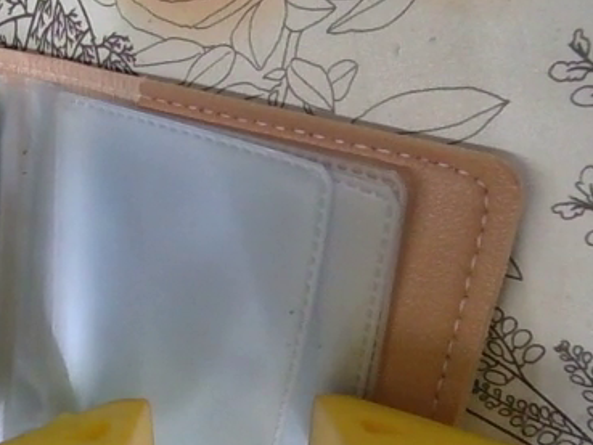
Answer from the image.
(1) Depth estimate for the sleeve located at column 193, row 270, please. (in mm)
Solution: Looks like 101 mm.
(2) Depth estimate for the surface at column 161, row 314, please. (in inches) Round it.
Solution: Roughly 4 in from the viewpoint.
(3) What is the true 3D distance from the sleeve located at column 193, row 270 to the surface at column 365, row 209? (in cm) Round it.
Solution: Around 3 cm, point to point.
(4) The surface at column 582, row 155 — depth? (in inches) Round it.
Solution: The surface at column 582, row 155 sits about 3 in away.
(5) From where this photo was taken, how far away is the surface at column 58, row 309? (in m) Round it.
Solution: I'd estimate 0.12 m.
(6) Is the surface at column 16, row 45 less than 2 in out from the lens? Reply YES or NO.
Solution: NO
